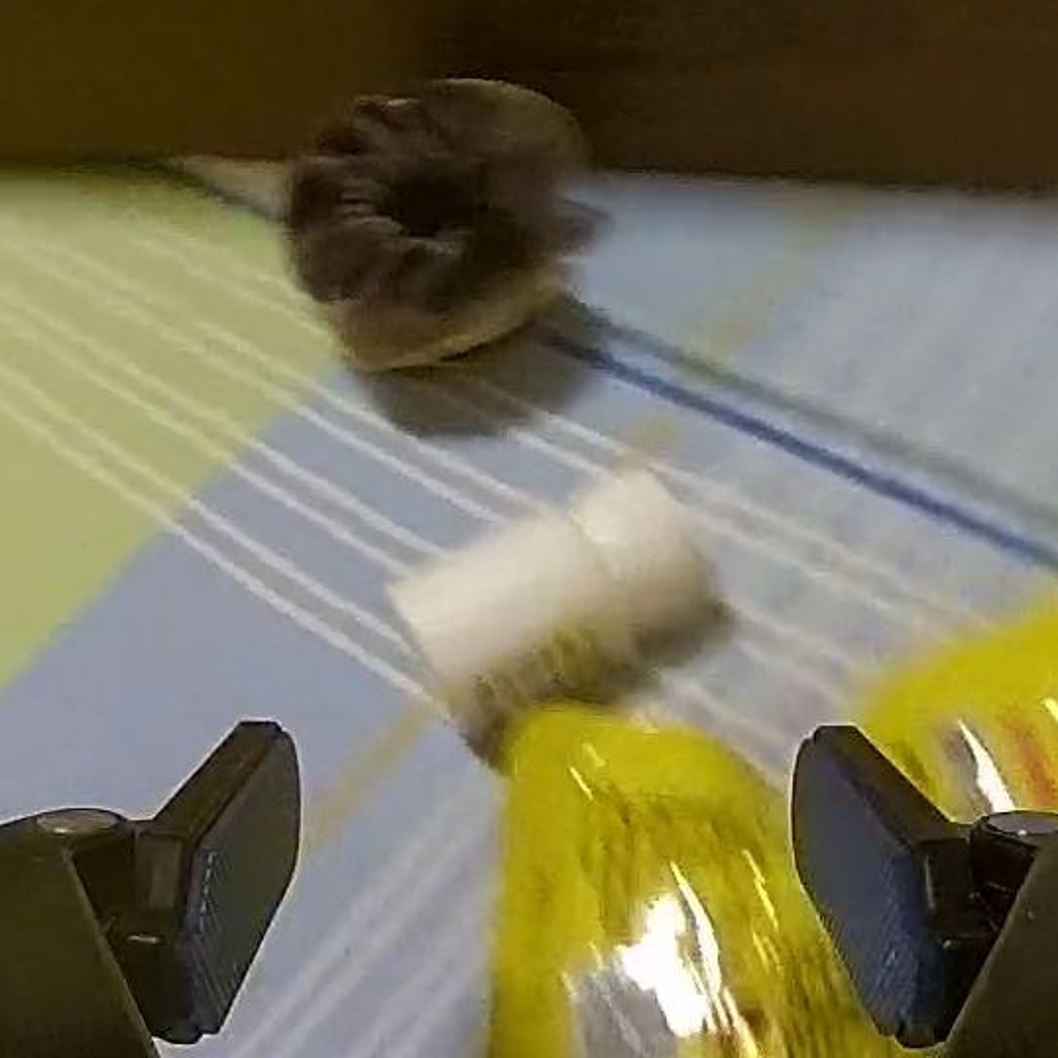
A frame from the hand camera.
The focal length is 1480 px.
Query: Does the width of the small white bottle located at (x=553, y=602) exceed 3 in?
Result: No.
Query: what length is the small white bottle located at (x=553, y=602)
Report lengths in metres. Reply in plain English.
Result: The actual length of the small white bottle located at (x=553, y=602) is close to 0.047 m.
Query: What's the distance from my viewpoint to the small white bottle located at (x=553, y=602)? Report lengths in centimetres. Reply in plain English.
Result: The camera is separated from the small white bottle located at (x=553, y=602) by 22.7 cm.
